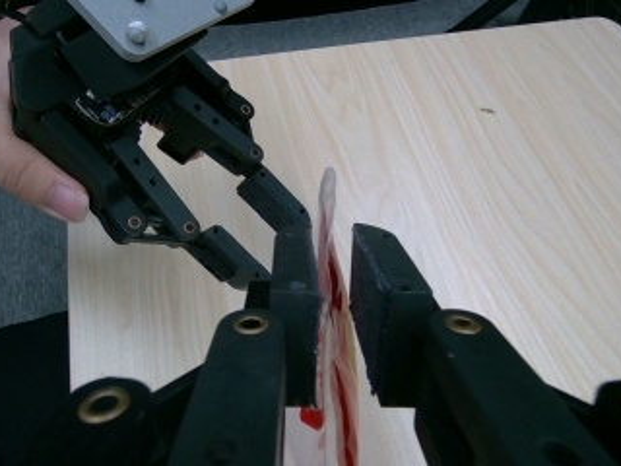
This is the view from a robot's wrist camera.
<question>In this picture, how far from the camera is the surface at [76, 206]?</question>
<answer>around 16.2 centimetres</answer>
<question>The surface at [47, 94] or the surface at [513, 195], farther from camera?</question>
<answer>the surface at [513, 195]</answer>
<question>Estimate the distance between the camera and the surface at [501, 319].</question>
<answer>around 30.9 centimetres</answer>
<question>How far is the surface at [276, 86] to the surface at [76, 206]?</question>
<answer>around 27.0 centimetres</answer>
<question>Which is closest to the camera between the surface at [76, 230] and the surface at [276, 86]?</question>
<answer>the surface at [76, 230]</answer>
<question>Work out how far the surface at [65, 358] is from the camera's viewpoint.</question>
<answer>around 32.7 centimetres</answer>
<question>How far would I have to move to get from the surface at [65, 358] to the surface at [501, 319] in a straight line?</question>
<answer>around 33.6 centimetres</answer>
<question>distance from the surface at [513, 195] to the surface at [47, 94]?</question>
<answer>around 34.2 centimetres</answer>
